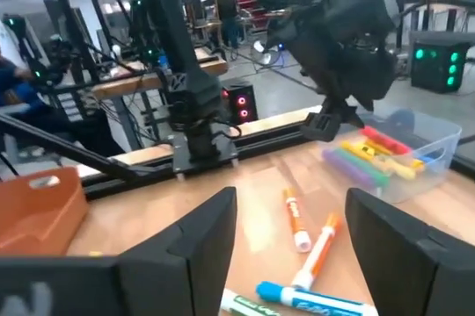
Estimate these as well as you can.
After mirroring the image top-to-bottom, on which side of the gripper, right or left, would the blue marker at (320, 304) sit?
right

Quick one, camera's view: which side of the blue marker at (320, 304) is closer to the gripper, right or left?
left

